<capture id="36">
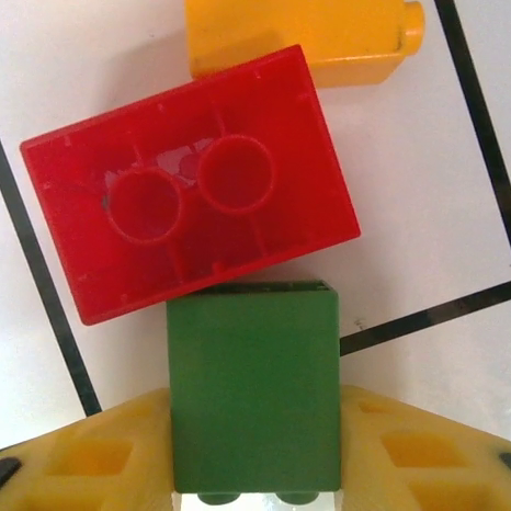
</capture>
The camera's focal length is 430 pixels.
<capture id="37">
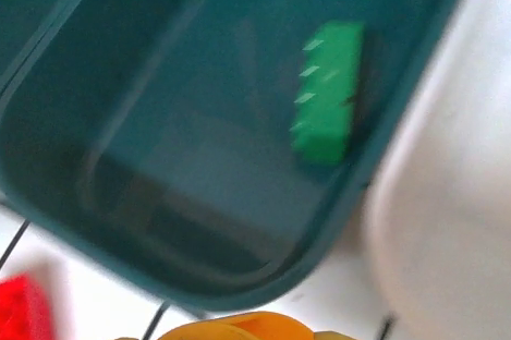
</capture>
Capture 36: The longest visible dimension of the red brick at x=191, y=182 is 2 inches.
